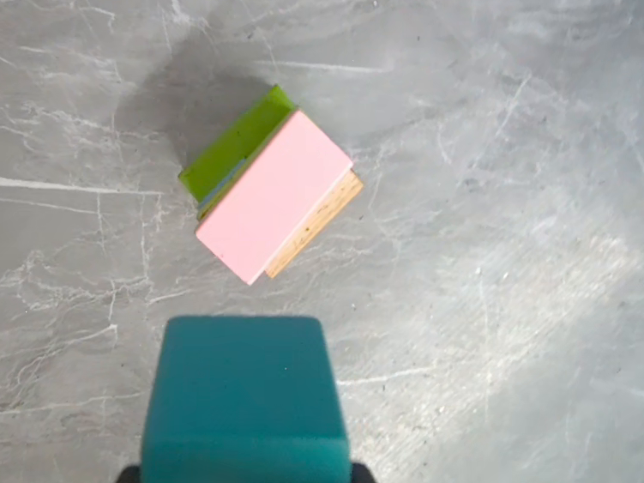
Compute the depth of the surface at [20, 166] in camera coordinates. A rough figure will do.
0.27 m
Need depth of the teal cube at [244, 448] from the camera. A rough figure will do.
0.09 m
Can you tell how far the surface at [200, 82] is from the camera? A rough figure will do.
0.28 m
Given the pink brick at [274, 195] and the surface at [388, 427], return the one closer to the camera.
The pink brick at [274, 195]
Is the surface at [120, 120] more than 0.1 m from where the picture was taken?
Yes
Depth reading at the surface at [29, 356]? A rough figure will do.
0.29 m
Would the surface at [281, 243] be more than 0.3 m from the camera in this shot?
No
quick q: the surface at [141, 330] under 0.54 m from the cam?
Yes
